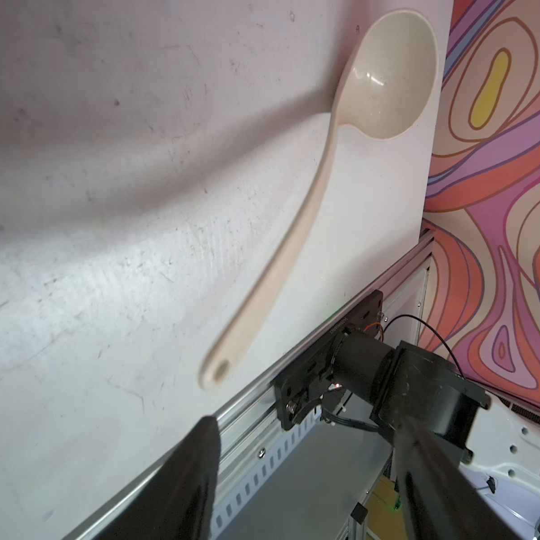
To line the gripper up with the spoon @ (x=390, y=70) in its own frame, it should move 7 cm right and 11 cm up.
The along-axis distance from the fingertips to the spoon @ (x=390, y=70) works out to 26 cm.
